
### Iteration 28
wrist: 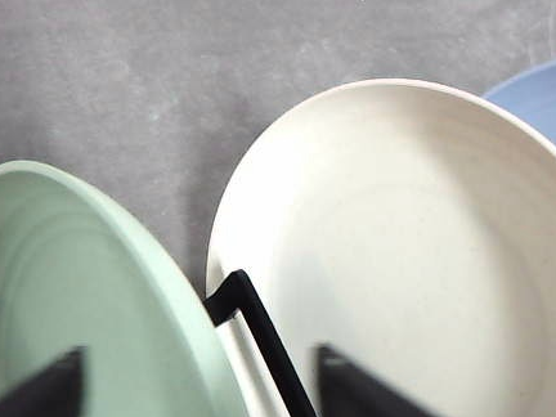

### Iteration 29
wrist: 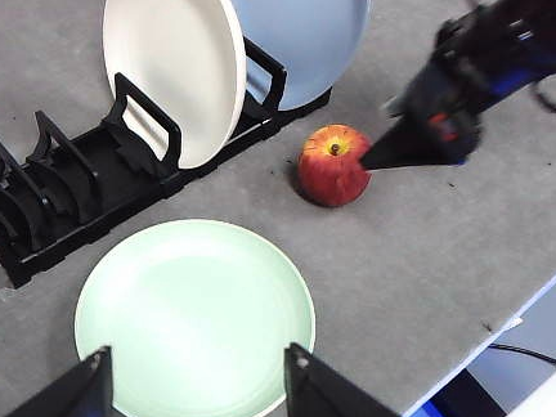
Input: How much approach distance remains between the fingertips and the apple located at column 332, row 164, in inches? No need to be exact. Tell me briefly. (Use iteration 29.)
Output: 16 inches more.
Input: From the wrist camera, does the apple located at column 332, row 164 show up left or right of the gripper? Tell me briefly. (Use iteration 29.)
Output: It's right for the apple located at column 332, row 164.
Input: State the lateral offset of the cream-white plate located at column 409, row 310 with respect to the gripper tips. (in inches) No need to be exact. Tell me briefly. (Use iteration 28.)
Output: Estimate: 4 inches right.
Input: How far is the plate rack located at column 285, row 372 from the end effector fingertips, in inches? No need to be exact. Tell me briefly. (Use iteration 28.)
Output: roughly 6 inches
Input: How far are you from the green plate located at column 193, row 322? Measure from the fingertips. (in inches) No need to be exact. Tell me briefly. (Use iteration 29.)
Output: Roughly 15 inches.
